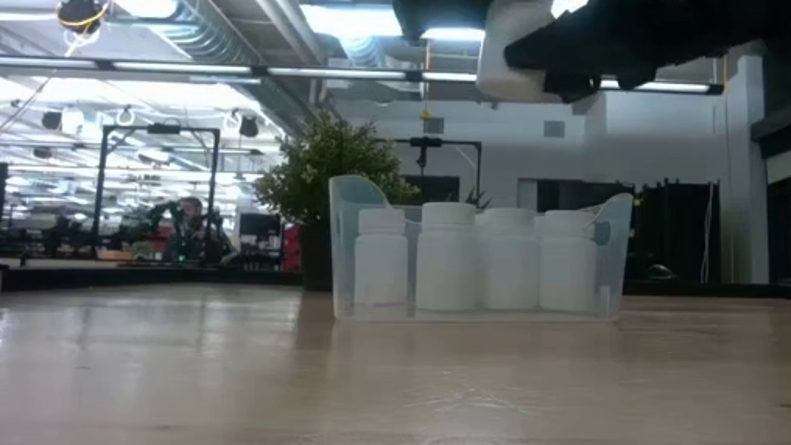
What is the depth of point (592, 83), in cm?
38.3
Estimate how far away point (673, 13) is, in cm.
27.9
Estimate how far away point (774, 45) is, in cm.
35.5
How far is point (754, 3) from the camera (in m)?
0.316
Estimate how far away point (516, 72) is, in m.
0.326
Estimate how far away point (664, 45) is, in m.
0.277
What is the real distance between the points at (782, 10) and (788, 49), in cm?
3.2
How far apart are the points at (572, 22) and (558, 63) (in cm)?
2.3
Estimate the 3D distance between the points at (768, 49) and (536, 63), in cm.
19.2
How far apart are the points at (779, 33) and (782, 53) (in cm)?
1.4
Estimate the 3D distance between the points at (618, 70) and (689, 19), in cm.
4.3
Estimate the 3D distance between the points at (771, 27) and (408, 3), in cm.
24.3
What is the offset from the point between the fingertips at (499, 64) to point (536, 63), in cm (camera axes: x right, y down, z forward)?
2.0, 0.5, -1.9
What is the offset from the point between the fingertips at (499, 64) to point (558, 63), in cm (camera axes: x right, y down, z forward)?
3.2, 0.5, -2.0
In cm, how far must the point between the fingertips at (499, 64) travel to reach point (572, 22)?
4.9
